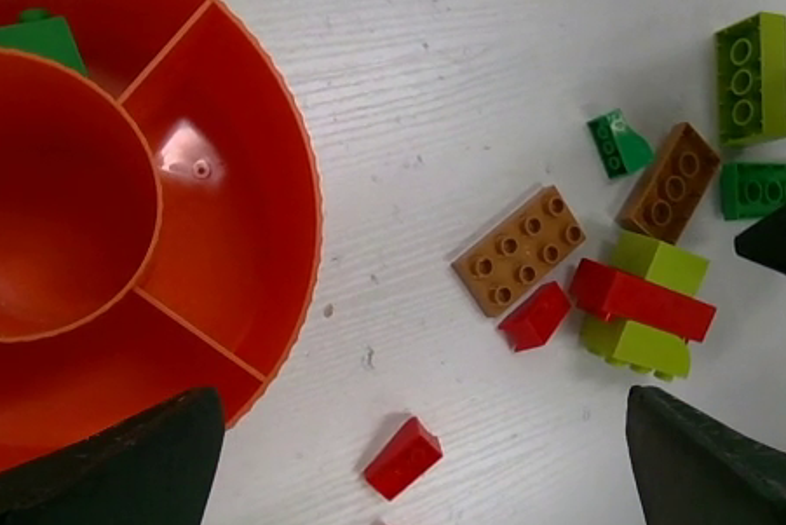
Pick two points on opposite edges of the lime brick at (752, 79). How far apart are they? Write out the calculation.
Physical size ~ 6.5 cm
Opposite edges: (750, 18), (755, 144)
Apparent size = sqrt((755 - 750)**2 + (144 - 18)**2) = 126 px
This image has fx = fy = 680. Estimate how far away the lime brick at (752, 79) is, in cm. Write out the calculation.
Distance from the camera = focal length * physical size / apparent size = 680 * 6.5 / 126 = 35.1 cm
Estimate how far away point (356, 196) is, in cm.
29.4
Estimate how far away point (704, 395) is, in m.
0.38
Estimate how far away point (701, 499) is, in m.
0.11
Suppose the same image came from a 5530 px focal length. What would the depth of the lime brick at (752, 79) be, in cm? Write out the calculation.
Distance from the camera = focal length * physical size / apparent size = 5530 * 6.5 / 126 = 285.3 cm
